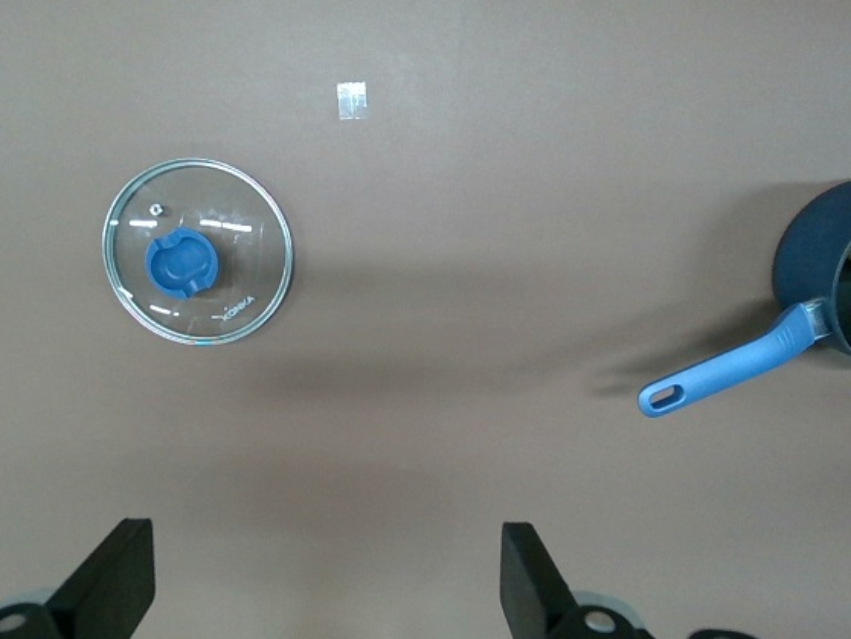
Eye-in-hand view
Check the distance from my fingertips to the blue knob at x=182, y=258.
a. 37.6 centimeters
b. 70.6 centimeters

a.

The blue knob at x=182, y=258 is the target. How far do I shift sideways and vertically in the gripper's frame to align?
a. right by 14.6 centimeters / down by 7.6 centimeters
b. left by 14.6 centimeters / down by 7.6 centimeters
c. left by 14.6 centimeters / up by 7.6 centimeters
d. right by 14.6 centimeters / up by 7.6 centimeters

c.

